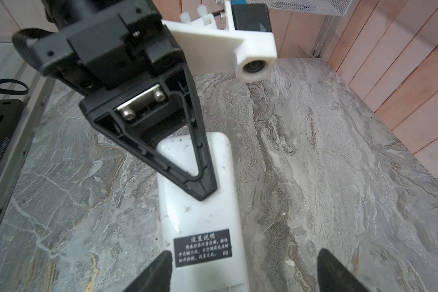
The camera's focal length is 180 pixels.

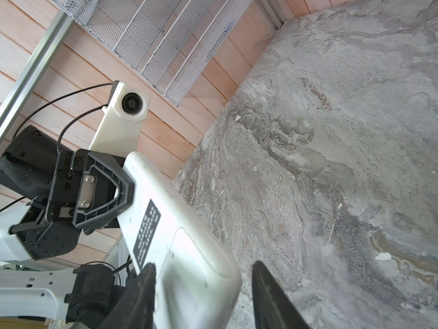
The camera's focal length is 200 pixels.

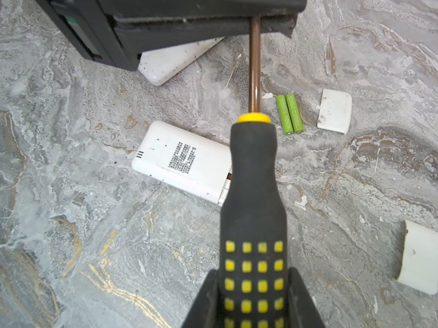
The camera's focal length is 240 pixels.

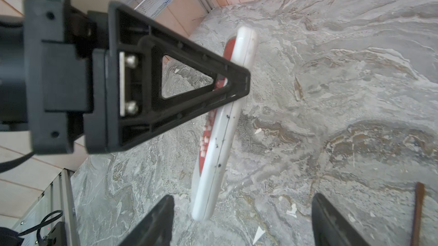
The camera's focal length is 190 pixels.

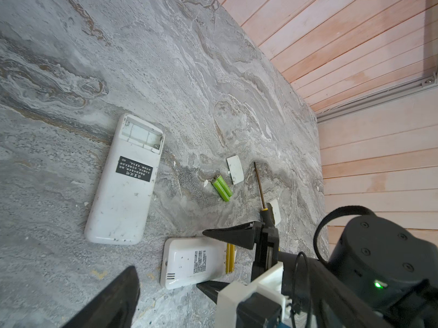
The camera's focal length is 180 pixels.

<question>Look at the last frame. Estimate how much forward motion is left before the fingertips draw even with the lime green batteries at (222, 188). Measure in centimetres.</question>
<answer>~20.4 centimetres</answer>
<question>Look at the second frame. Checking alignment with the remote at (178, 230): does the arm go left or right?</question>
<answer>Left</answer>
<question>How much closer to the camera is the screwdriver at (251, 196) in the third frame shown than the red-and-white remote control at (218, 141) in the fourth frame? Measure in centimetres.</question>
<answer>4.9 centimetres</answer>
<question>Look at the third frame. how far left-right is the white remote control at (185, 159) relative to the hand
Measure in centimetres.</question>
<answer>6.1 centimetres left</answer>
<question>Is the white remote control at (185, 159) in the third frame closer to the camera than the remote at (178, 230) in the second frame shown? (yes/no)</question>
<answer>No</answer>
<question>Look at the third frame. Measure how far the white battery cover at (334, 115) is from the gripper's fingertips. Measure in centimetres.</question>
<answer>~21.1 centimetres</answer>
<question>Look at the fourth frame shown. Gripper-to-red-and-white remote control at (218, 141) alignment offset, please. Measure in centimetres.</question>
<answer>1.4 centimetres left and 0.4 centimetres up</answer>
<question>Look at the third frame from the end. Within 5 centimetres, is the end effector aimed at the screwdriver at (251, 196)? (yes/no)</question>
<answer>Yes</answer>
